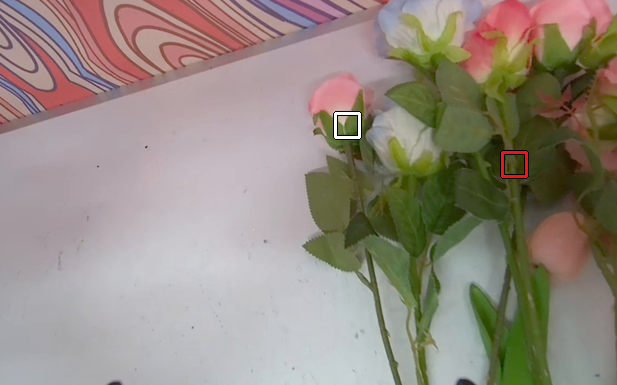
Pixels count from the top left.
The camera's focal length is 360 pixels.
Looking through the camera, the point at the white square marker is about 0.308m away.
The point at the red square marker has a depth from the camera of 0.262m.
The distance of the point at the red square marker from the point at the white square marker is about 0.125m.
